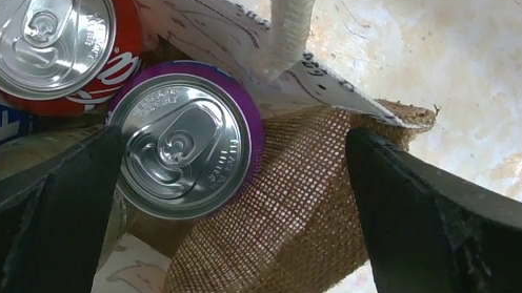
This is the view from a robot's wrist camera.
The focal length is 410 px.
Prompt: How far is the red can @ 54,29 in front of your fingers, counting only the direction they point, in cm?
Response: Something like 3.0 cm.

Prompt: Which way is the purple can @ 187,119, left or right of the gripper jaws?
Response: The answer is left.

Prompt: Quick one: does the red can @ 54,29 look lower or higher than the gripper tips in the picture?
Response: In the picture, the red can @ 54,29 appears higher than the gripper tips.

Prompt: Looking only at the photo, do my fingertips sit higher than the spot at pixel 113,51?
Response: No.

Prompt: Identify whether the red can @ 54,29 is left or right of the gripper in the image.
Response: Going by the photo, left.

